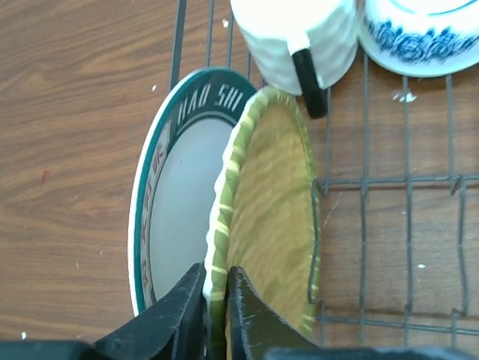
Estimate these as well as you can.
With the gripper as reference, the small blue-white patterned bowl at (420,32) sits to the right.
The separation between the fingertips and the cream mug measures 18.2 cm.
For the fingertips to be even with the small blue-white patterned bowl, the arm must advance 18.5 cm.
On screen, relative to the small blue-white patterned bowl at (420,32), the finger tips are lower.
